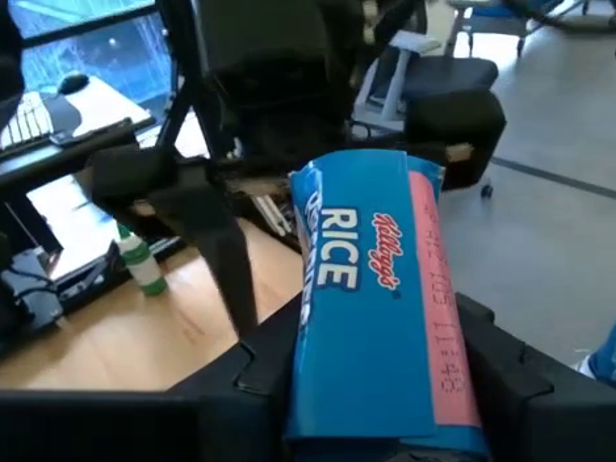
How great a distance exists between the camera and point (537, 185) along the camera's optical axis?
2004 mm

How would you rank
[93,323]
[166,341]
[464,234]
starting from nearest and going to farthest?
1. [166,341]
2. [93,323]
3. [464,234]

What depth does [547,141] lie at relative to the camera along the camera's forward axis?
2.328 metres

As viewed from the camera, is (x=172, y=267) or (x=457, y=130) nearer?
(x=457, y=130)

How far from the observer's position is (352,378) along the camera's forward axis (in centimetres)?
6.5

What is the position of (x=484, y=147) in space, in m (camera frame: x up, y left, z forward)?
(0.038, -0.081, 0.192)

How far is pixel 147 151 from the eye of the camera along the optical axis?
0.194 metres

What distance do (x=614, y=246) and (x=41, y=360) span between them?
1.872 metres

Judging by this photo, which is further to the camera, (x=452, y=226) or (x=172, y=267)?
(x=452, y=226)

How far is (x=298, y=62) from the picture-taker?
15.5 cm

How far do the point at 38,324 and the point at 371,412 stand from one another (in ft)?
2.063

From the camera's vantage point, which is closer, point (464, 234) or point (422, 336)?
point (422, 336)

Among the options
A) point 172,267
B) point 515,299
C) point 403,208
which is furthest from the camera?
point 515,299

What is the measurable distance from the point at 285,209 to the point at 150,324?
0.294m

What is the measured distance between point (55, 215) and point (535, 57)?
374.8 cm

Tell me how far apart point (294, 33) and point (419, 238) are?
0.100 metres

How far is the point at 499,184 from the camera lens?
2068 millimetres

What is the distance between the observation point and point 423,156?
179mm

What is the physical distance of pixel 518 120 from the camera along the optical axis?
257.3 centimetres

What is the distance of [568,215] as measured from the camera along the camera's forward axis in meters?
1.792

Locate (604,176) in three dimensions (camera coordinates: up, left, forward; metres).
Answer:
(0.263, -1.431, 1.969)

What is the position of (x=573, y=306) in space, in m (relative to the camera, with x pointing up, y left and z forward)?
(-0.261, -0.918, 1.416)
